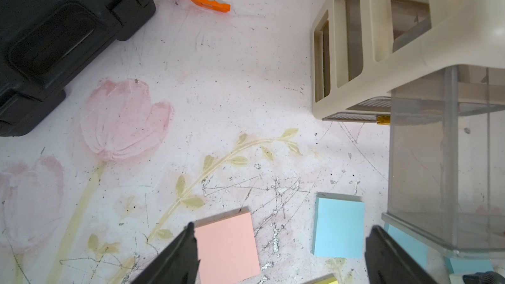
- If the black case at column 66, row 1 stays put, does the gripper need to shift left to align with it?
A. Yes
B. No
- A.
- which way vertically in the image should the gripper go to move toward the black case at column 66, row 1, down or up?
A. up
B. down
- A.
